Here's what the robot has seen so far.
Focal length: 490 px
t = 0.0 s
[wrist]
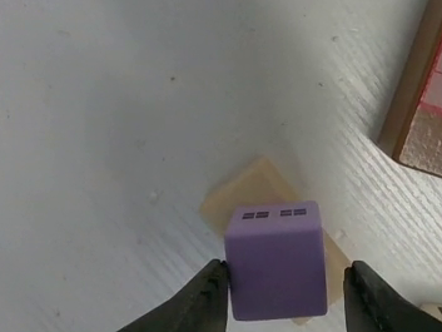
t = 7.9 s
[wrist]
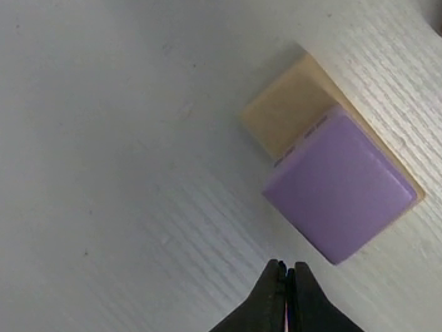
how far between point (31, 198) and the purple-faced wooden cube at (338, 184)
115 mm

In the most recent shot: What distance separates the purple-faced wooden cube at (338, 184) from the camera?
121 mm

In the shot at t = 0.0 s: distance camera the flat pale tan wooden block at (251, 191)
175 mm

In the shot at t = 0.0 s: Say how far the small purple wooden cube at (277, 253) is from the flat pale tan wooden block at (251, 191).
34 mm

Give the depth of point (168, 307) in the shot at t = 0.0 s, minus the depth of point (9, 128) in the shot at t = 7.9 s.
-73 mm

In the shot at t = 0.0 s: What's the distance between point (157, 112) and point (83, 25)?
39 mm

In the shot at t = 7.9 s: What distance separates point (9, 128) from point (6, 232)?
38 mm

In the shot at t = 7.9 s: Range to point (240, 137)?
167 mm

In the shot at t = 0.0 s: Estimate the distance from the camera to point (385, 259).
186 mm

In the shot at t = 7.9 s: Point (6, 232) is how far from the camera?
189 mm

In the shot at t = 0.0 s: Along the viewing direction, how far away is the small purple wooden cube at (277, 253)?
147 mm

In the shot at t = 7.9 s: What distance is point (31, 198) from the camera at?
184 mm

